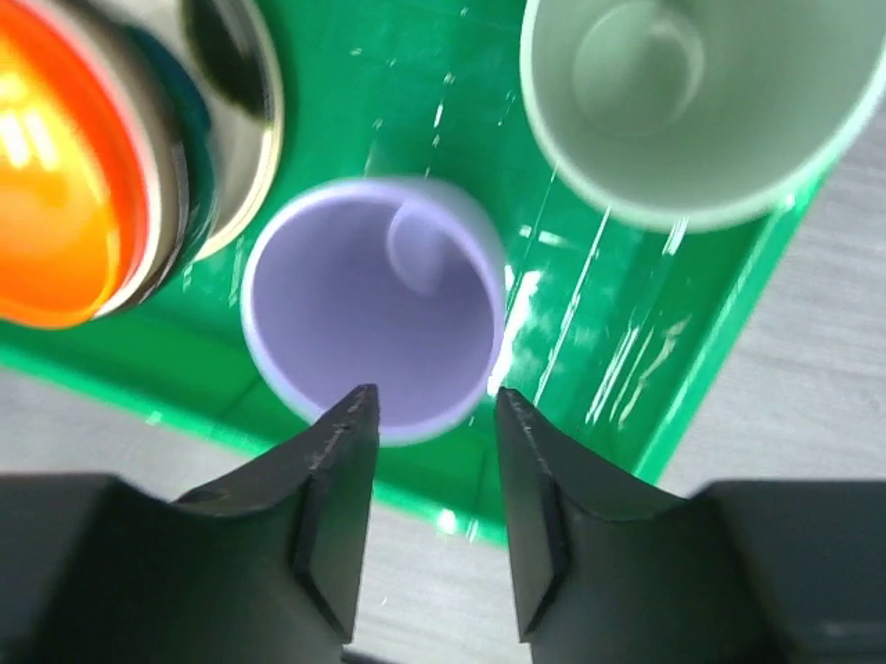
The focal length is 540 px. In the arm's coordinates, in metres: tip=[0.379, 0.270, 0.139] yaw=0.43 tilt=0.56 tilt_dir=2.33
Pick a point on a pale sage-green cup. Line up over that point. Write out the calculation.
Pale sage-green cup: at (681, 111)
Going straight down, the gripper lands at: (461, 344)
Offset right in the image ~ 0.074 m
Offset up in the image ~ 0.078 m
Image right, in the arm's axes = (cos(yaw), sin(yaw)) = (cos(0.43), sin(0.43)) = (0.909, 0.417)
Image up, in the arm's axes = (-sin(yaw), cos(yaw)) = (-0.417, 0.909)
Move = offset right * image right + offset up * image up = 0.074 * (0.909, 0.417) + 0.078 * (-0.417, 0.909) = (0.035, 0.102) m
Target = tip + move = (0.379, 0.270) + (0.035, 0.102) = (0.414, 0.372) m
Length of the move = sqrt(0.035**2 + 0.102**2) = 0.108 m
Already lined up (within 0.02 m)? 0.108 >= 0.02, so no
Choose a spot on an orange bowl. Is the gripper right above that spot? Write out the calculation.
Orange bowl: at (65, 270)
Going straight down, the gripper lands at: (461, 344)
Offset right in the image ~ -0.142 m
Offset up in the image ~ 0.022 m
Image right, in the arm's axes = (cos(yaw), sin(yaw)) = (cos(0.43), sin(0.43)) = (0.909, 0.417)
Image up, in the arm's axes = (-sin(yaw), cos(yaw)) = (-0.417, 0.909)
Move = offset right * image right + offset up * image up = -0.142 * (0.909, 0.417) + 0.022 * (-0.417, 0.909) = (-0.138, -0.039) m
Target = tip + move = (0.379, 0.270) + (-0.138, -0.039) = (0.241, 0.231) m
Length of the move = sqrt((-0.138)**2 + (-0.039)**2) = 0.143 m
Lined up (within 0.02 m)? 0.143 >= 0.02, so no
